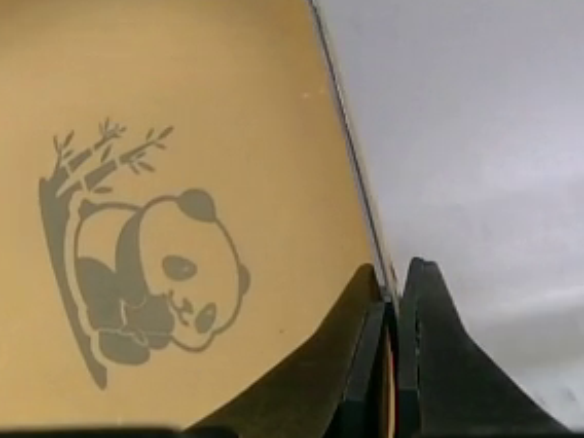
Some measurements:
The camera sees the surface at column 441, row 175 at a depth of 34.5 cm.
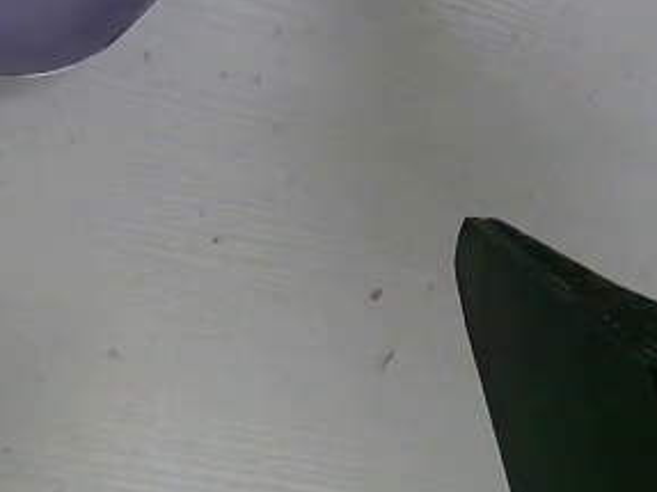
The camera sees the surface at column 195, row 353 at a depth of 34.0 cm.
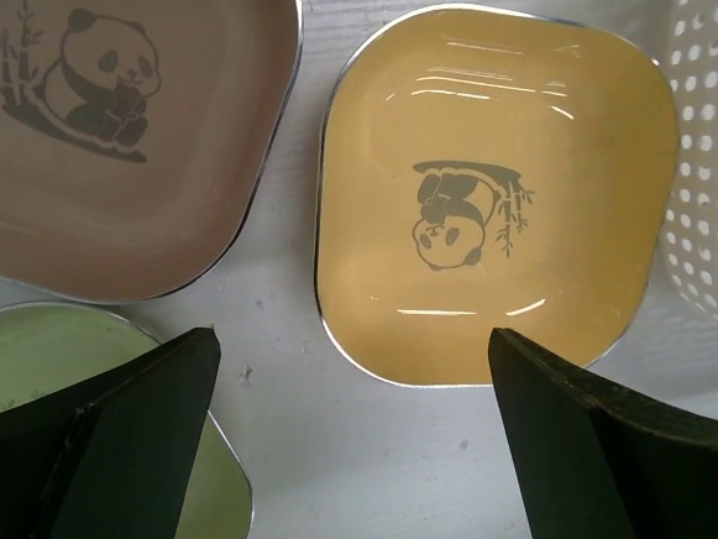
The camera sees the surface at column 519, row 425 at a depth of 12.0 cm.
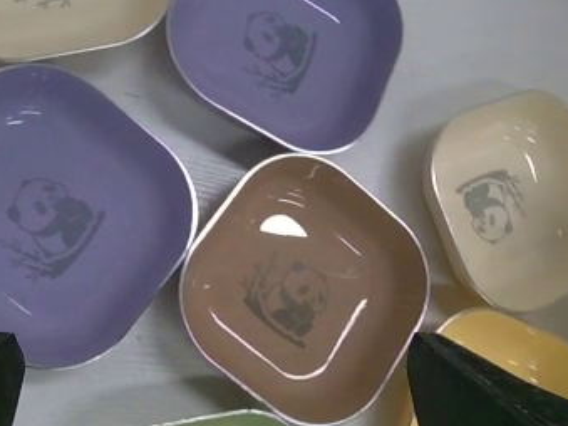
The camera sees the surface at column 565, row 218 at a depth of 51.2 cm.
